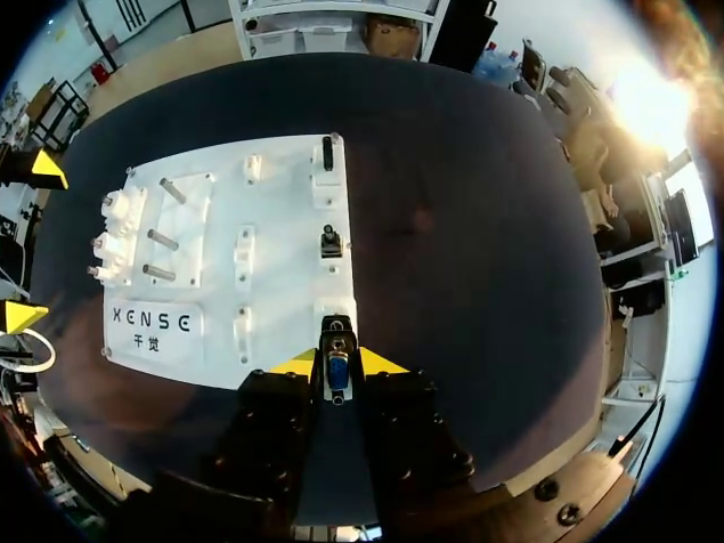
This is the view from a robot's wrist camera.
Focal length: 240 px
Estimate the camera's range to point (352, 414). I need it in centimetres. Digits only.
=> 18.5
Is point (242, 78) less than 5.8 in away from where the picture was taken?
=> no
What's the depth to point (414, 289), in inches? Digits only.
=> 8.5
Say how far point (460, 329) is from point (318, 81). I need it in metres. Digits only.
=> 0.357
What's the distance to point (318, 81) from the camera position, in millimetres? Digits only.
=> 256
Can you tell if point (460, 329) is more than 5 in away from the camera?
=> yes
